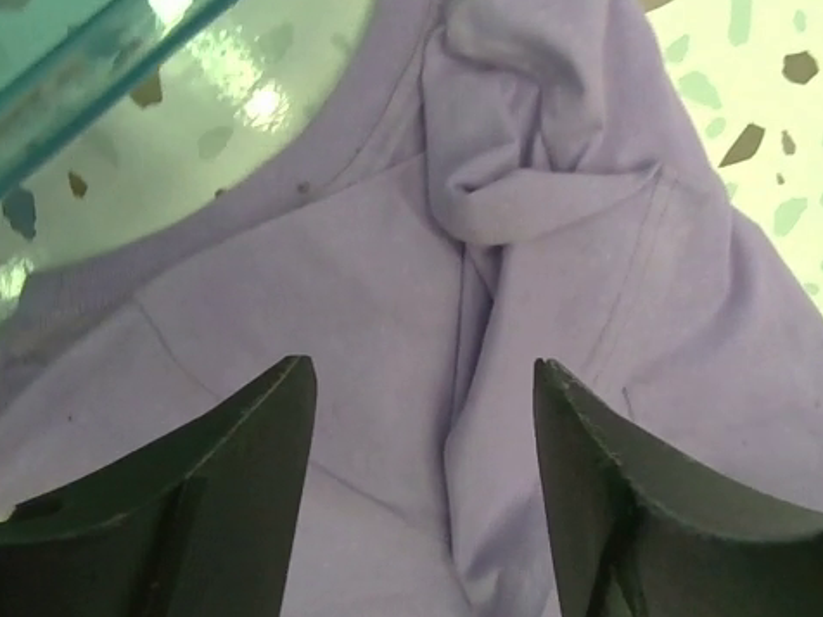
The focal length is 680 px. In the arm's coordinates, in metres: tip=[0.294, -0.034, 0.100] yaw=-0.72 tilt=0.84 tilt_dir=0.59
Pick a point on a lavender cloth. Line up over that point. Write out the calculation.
Lavender cloth: pixel (514, 204)
Where the gripper would land: (357, 324)
Error right in the picture ≈ 0.044 m
Error up in the picture ≈ 0.040 m
Picture right, in the arm's axes = (cos(yaw), sin(yaw)) = (cos(-0.72), sin(-0.72)) = (0.752, -0.659)
Picture up, in the arm's axes = (-sin(yaw), cos(yaw)) = (0.659, 0.752)
Move = error right × picture right + error up × picture up = 0.044 × (0.752, -0.659) + 0.040 × (0.659, 0.752) = (0.059, 0.001) m
New position = tip + move = (0.294, -0.034) + (0.059, 0.001) = (0.353, -0.033) m
Length of the move = √(0.059² + 0.001²) = 0.059 m
Lined up to begin with (within 0.02 m)? 0.059 ≥ 0.02, so no
